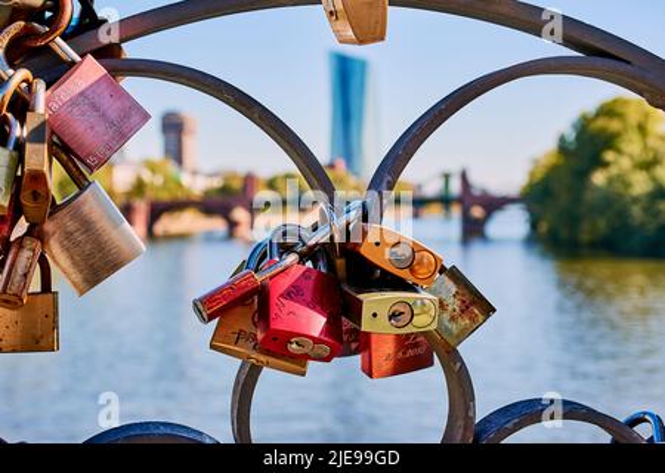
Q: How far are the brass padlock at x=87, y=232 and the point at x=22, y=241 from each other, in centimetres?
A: 3 cm
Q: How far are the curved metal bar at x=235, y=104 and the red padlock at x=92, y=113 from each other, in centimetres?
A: 7 cm
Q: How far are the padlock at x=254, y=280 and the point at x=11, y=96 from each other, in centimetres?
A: 13 cm
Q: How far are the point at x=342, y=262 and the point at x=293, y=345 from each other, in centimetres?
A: 5 cm
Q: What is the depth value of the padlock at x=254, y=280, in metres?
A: 0.60 m
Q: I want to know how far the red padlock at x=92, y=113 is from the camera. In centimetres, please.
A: 63 cm
